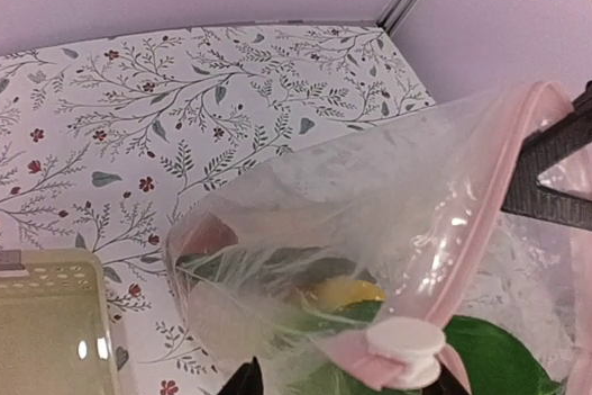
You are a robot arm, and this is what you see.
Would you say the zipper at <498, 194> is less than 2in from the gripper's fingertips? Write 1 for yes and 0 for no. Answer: 0
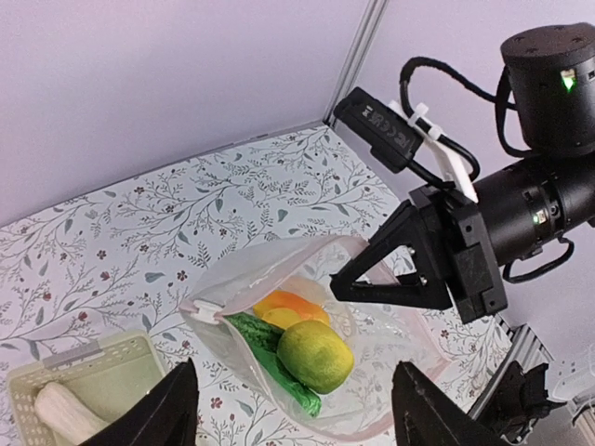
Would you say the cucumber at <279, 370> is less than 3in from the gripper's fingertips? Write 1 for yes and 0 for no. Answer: 0
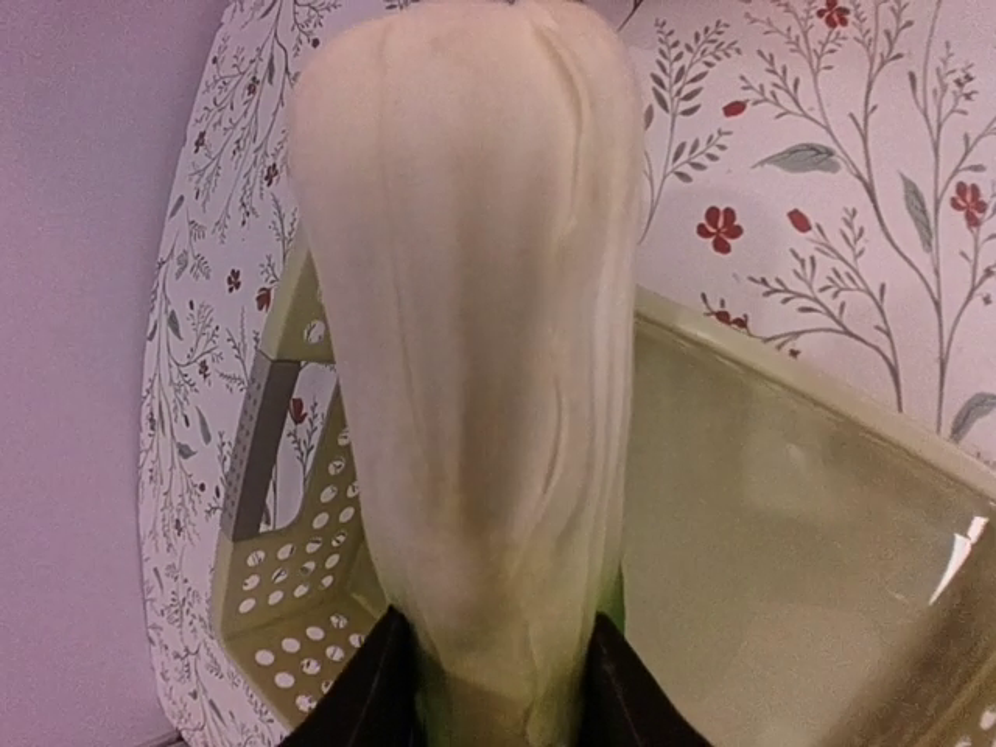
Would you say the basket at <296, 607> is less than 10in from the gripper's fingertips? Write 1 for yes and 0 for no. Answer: 1
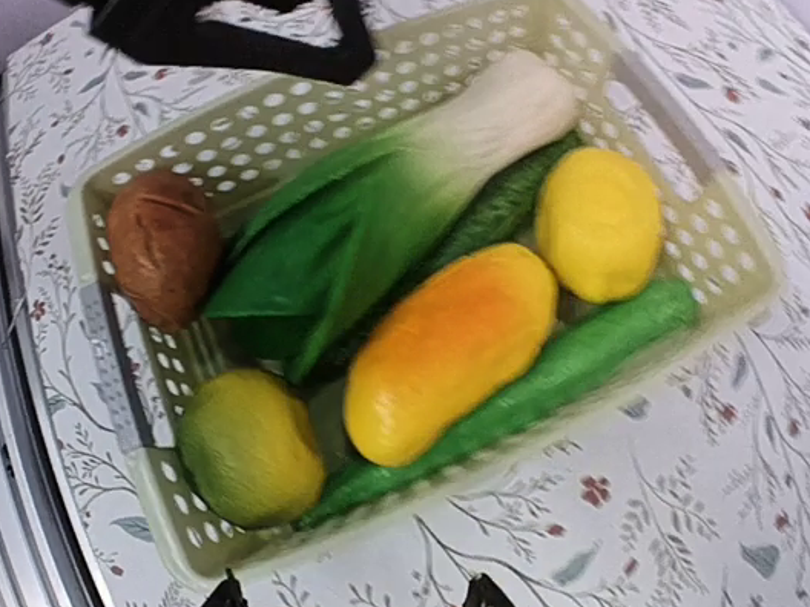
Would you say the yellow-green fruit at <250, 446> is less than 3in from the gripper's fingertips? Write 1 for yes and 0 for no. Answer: 0
